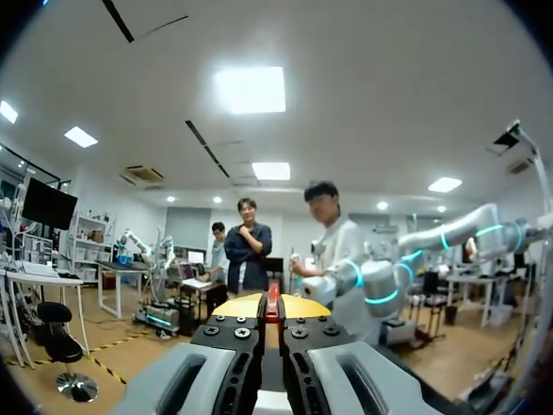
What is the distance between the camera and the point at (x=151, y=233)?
Roughly 506.5 cm from the viewpoint.

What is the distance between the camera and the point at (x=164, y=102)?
Roughly 169.5 cm from the viewpoint.

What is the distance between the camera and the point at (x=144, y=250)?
Roughly 224.8 cm from the viewpoint.

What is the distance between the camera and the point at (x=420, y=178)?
Roughly 324.3 cm from the viewpoint.

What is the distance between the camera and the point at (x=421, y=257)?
Roughly 68.7 cm from the viewpoint.

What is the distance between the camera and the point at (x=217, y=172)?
Roughly 352.2 cm from the viewpoint.

